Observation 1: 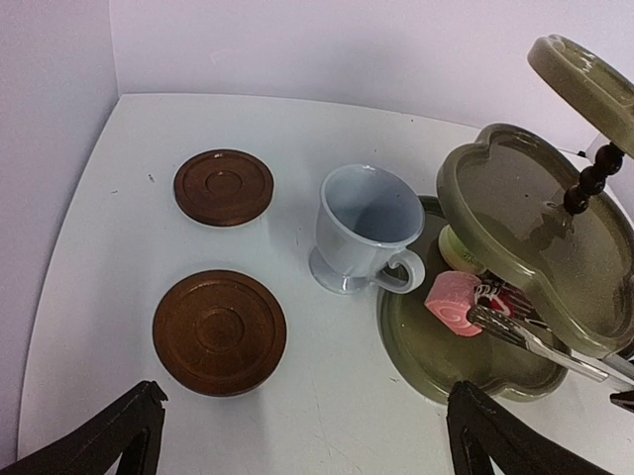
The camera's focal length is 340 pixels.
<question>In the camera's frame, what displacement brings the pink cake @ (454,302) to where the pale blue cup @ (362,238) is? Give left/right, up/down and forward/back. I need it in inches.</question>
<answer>3.5 inches left, then 2.2 inches up, then 1.4 inches back.</answer>
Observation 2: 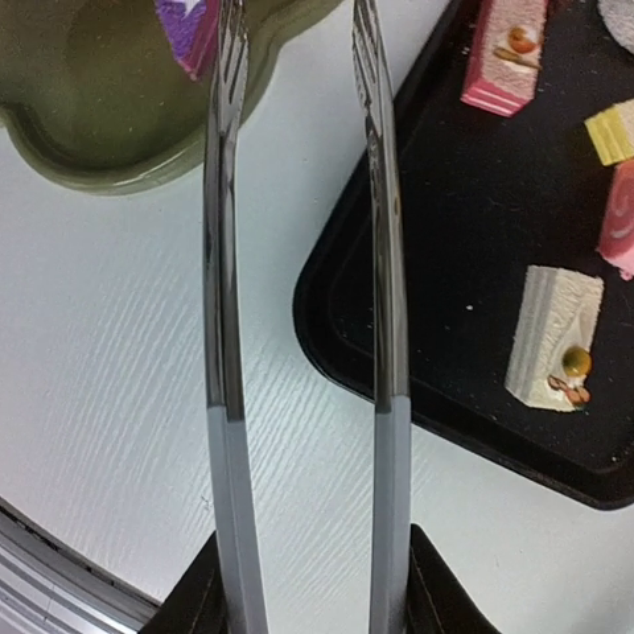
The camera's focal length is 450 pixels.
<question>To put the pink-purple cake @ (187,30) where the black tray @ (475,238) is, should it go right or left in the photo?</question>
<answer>Right.</answer>
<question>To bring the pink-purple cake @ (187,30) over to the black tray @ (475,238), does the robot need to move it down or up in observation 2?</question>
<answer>Down.</answer>
